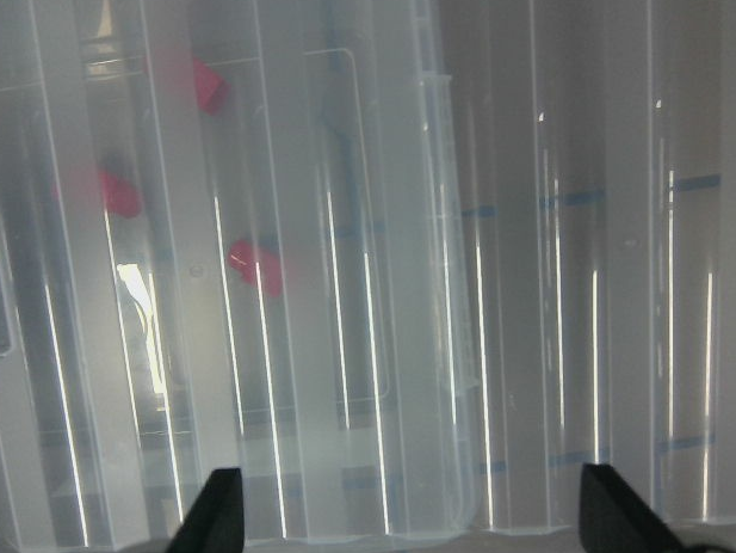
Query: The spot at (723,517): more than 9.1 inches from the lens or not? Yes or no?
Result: yes
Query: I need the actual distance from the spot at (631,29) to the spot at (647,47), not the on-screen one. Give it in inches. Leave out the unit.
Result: 0.8
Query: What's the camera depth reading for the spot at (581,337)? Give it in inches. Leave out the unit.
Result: 19.7
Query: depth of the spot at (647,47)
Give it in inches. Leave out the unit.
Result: 18.2
